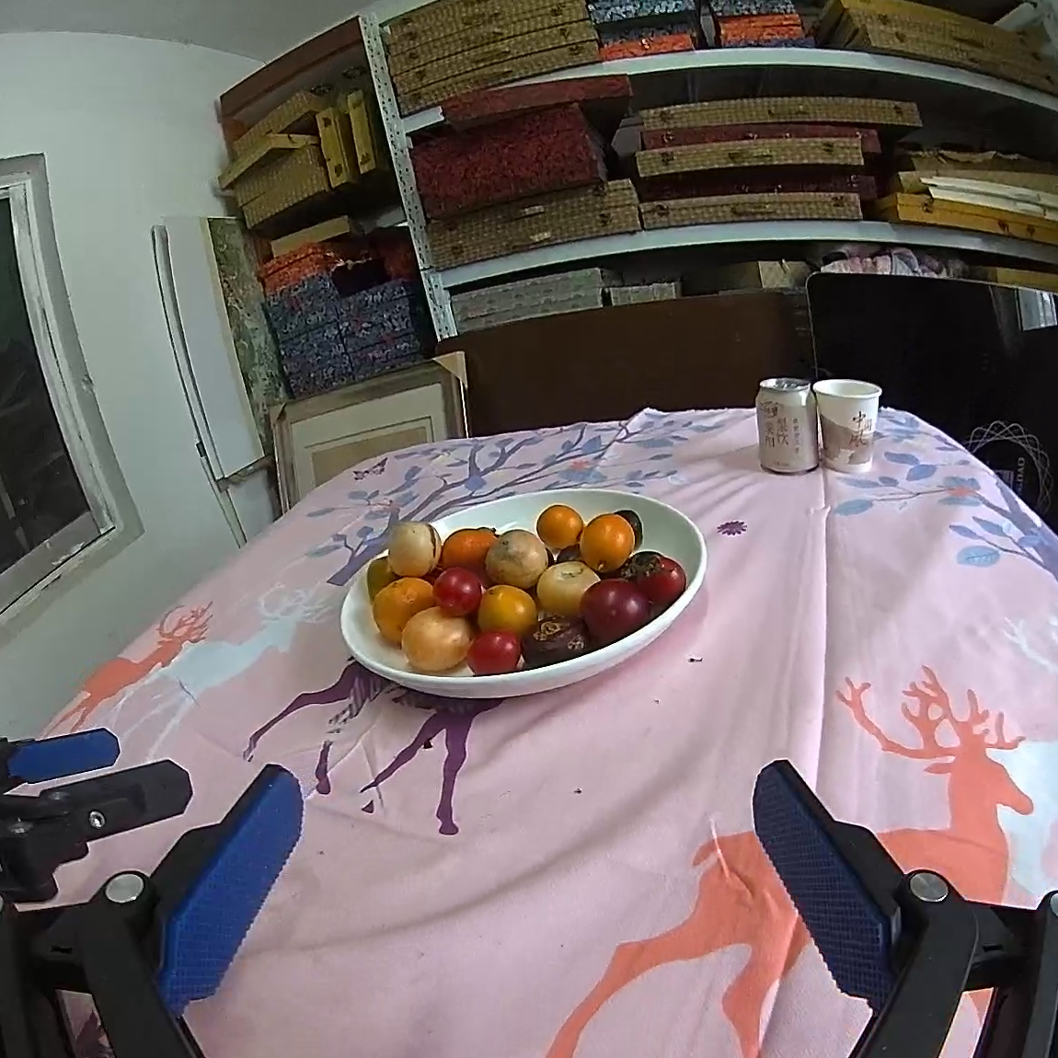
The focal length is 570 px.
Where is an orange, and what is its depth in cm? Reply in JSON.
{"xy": [411, 594], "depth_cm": 37.1}
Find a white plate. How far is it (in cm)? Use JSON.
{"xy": [672, 533], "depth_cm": 40.6}
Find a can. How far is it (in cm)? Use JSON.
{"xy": [784, 399], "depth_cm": 49.1}
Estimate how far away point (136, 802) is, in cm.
13.9
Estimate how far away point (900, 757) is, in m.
0.220
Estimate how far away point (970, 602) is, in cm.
28.5
